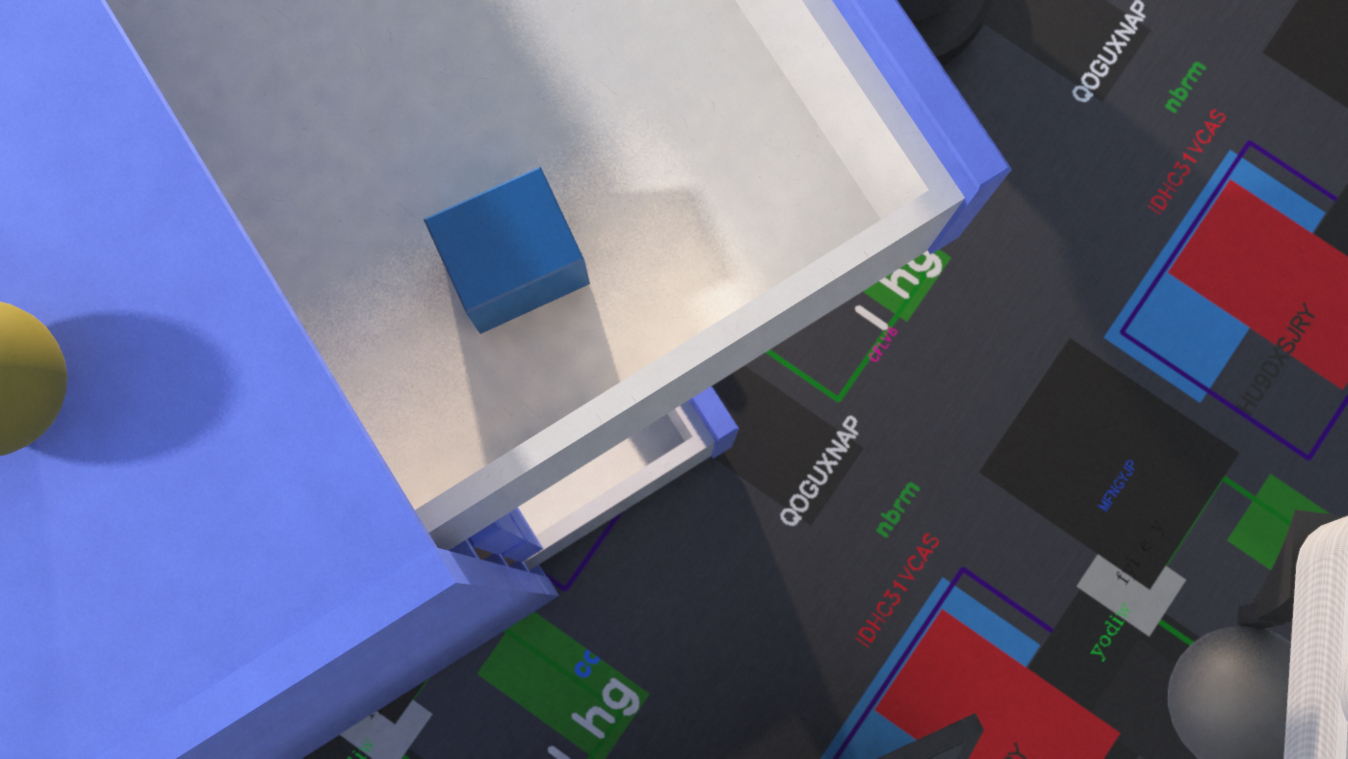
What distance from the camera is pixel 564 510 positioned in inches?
34.04

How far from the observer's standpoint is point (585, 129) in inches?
22.44

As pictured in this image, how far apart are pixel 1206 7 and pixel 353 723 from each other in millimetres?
624

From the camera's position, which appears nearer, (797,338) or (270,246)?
(270,246)

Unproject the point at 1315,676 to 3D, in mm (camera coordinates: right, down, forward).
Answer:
(192, 89, 479)

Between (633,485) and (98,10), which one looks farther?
(633,485)

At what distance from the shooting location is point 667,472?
2.629ft

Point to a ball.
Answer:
(1232,694)

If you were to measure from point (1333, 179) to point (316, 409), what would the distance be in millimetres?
671

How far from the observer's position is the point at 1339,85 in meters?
0.92

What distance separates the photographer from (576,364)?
55.8cm

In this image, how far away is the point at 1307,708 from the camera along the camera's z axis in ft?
1.59

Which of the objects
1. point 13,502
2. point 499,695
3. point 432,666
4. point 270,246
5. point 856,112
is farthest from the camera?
point 499,695

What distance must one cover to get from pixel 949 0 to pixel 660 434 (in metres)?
0.29

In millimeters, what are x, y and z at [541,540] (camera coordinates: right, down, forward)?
(-65, 80, 791)

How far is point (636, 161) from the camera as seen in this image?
22.38 inches

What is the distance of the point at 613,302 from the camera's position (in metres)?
0.56

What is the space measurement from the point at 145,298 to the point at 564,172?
0.17m
